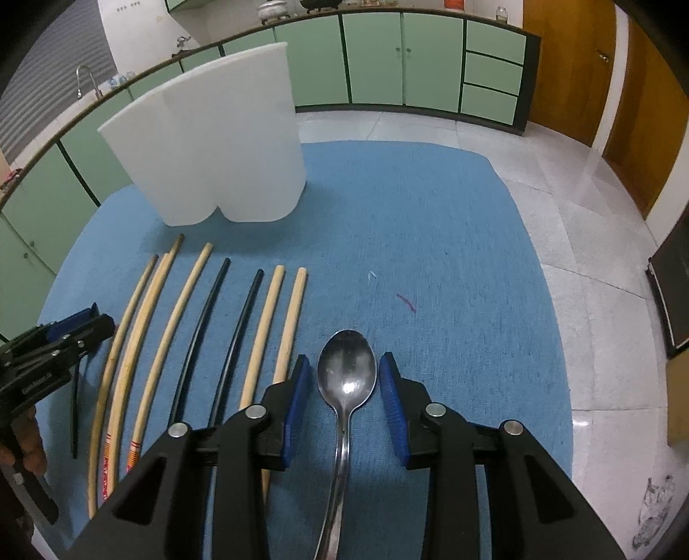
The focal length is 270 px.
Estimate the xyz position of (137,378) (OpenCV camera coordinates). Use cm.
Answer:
(-13.8, 5.6, 12.9)

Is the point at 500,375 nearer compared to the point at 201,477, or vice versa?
the point at 201,477

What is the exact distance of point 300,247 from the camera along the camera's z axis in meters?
0.171

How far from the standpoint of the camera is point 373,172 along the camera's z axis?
21.1cm

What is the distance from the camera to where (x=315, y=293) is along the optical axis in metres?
0.151

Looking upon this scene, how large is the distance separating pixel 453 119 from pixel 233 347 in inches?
74.03

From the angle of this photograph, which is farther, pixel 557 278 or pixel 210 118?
pixel 557 278

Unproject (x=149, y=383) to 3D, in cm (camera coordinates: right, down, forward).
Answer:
(-12.0, 5.5, 12.2)

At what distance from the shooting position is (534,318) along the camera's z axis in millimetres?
127

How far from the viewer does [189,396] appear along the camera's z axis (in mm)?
122

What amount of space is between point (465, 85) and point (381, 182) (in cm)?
166.4

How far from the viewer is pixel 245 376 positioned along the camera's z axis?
127mm

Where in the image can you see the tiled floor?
(581, 207)

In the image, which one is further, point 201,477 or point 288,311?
point 288,311

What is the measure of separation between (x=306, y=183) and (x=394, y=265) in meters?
0.113

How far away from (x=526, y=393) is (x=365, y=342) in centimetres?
9.1

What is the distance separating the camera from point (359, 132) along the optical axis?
1.300 metres

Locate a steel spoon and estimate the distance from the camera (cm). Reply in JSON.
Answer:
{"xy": [347, 379], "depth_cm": 11.7}

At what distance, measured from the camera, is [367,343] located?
0.411 feet
